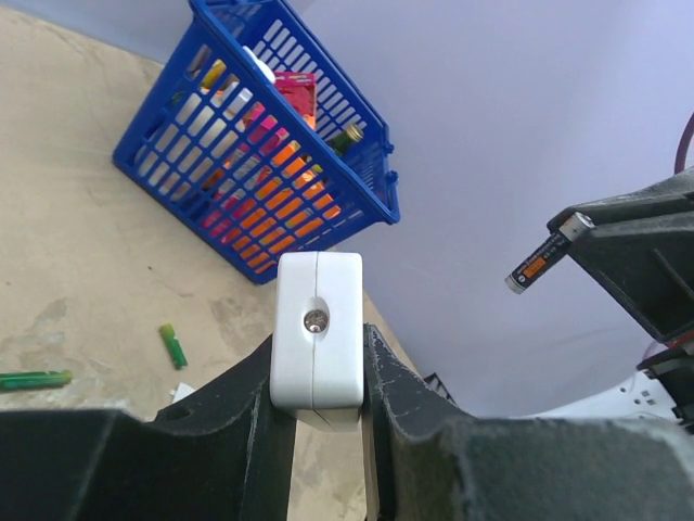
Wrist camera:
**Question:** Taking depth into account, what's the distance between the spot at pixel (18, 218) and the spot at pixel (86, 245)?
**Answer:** 5.3 centimeters

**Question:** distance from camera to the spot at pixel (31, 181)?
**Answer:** 37.4 centimeters

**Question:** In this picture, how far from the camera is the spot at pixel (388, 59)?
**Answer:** 77.2 centimeters

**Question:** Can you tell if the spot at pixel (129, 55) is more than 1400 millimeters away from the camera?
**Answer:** no

